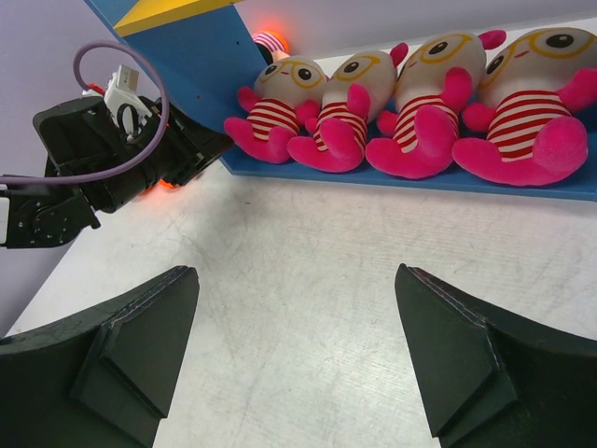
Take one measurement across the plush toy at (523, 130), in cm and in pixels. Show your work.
Actual span ≈ 16.8 cm
Endpoints: (514, 185), (540, 29)
Apparent span = √((540 - 514)² + (185 - 29)²) = 158 px
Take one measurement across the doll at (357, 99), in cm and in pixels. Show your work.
Actual span ≈ 17.4 cm
Endpoints: (315, 168), (387, 53)
Apparent span = √((387 - 315)² + (168 - 53)²) = 136 px
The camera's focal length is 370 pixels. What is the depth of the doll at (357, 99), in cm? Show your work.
Distance from the camera = focal length · actual span / apparent span = 370 · 17.4 / 136 = 47.3 cm
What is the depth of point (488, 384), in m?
0.078
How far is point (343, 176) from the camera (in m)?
0.504
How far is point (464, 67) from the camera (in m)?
0.402
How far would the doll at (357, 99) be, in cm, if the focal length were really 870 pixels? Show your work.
Distance from the camera = focal length · actual span / apparent span = 870 · 17.4 / 136 = 111.3 cm
